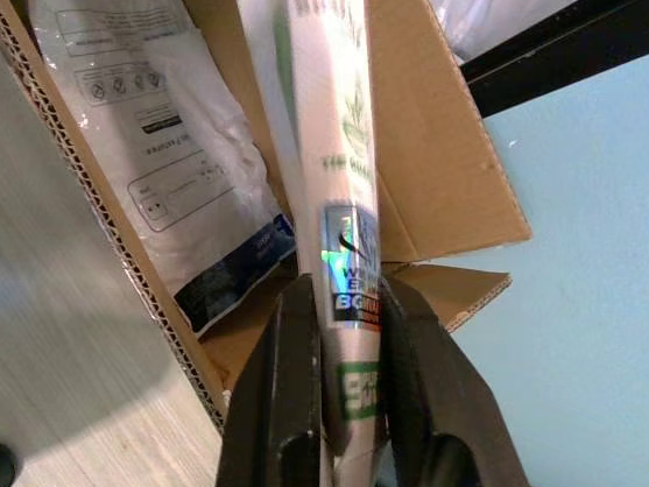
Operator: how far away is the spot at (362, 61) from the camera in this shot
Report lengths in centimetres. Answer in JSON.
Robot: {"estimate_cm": 8.9}
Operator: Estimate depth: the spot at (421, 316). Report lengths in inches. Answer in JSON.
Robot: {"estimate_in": 3.3}
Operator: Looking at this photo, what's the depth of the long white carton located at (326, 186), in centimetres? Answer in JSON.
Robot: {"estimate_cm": 8.4}
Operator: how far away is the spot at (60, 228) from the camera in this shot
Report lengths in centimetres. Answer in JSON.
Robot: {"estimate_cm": 55.6}
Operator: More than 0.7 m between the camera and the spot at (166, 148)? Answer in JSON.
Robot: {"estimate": false}
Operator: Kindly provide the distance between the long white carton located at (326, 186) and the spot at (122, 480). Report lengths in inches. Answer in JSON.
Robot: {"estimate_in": 24.4}
